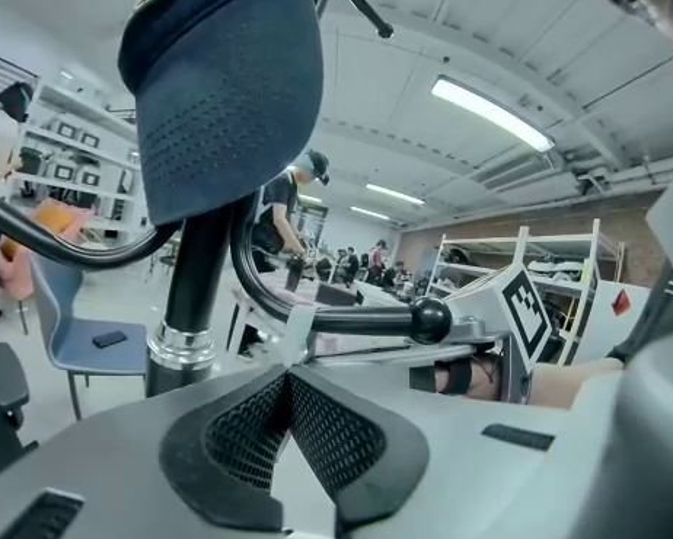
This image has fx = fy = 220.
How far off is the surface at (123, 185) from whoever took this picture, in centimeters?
304.4
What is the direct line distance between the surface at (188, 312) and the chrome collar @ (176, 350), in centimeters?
2.7
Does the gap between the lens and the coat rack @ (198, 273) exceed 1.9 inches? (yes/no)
Yes.
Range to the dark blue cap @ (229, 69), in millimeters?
58
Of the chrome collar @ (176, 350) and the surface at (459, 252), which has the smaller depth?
chrome collar @ (176, 350)
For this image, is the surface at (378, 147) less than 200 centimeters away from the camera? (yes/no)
No.
